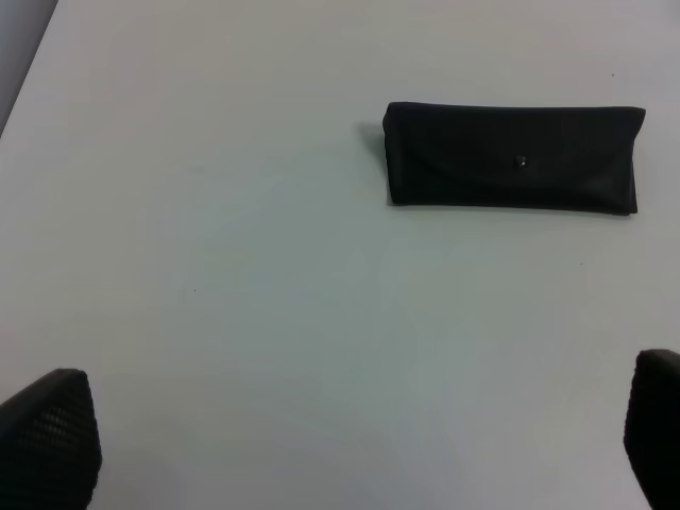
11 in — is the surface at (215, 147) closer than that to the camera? no
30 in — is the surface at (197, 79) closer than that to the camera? yes
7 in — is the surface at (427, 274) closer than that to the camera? no
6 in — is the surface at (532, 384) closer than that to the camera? no
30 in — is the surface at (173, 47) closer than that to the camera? yes
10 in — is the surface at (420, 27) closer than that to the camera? no
